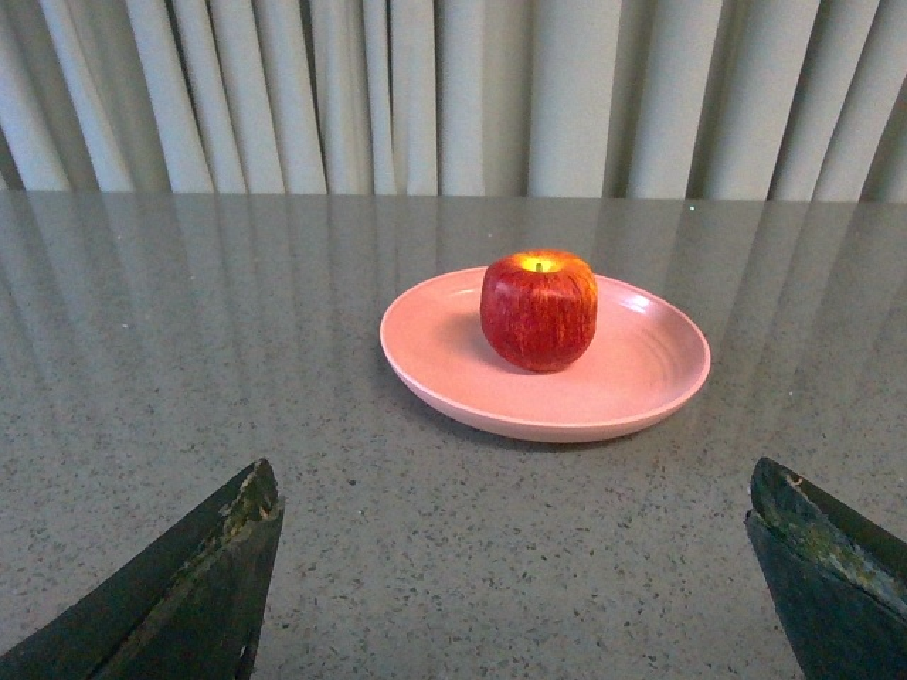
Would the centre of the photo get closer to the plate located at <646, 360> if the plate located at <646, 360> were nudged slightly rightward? no
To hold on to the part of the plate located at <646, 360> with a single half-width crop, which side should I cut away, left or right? left
